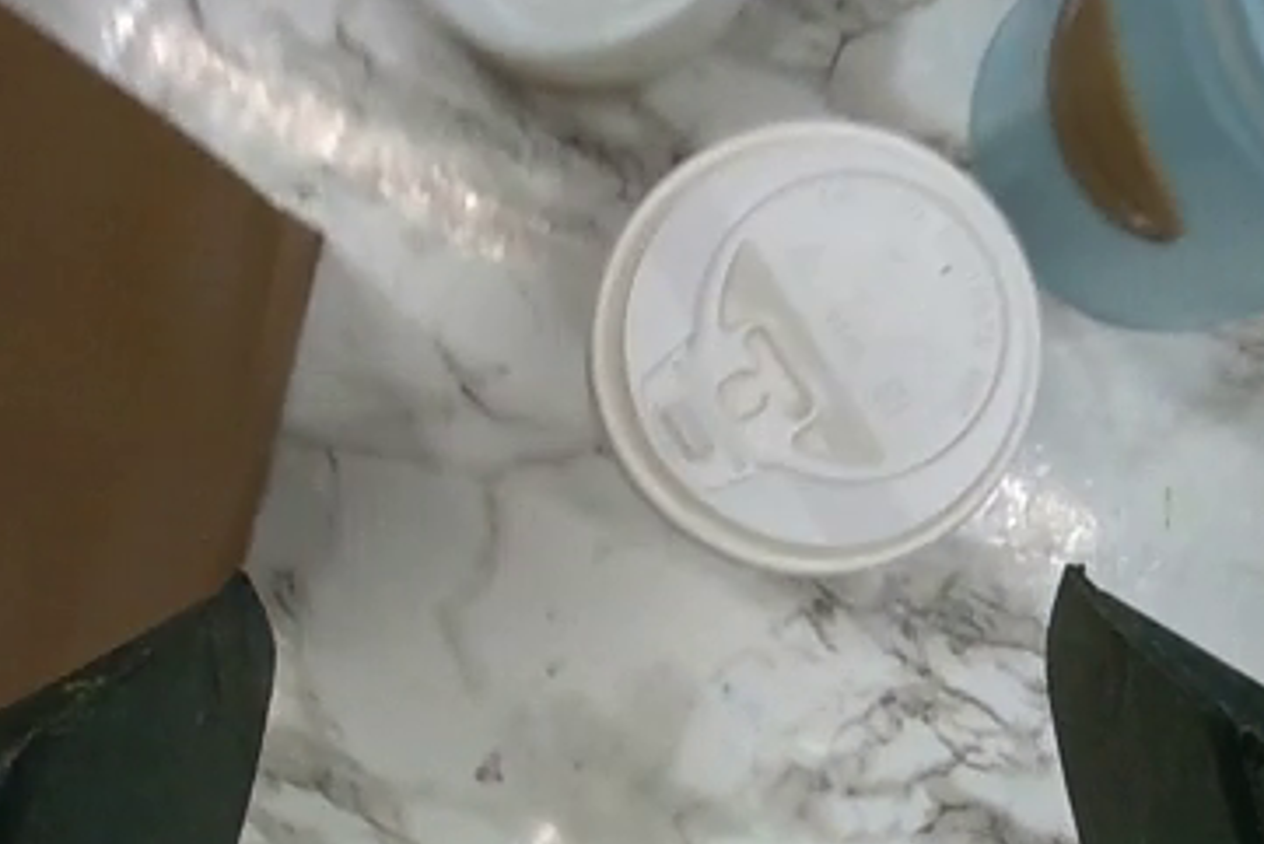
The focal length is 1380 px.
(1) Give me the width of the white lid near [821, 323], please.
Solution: 85 millimetres.
